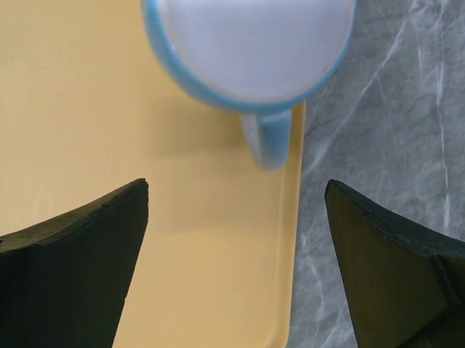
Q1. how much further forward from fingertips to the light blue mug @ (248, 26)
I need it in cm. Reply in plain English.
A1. The forward offset of the light blue mug @ (248, 26) from the gripper's fingertips along the approach axis is 2.3 centimeters.

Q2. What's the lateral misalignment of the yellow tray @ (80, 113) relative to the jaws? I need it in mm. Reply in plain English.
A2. The horizontal offset in the image from the tool tip to the yellow tray @ (80, 113) is 94 millimeters left.

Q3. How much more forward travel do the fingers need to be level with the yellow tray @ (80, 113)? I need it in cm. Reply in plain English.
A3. The remaining forward travel before the fingers are even with the yellow tray @ (80, 113) is 5.5 centimeters.

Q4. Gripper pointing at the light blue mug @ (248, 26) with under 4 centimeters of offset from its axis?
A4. No

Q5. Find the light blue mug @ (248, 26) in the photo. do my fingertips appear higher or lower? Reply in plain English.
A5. The fingertips are lower in the photo.

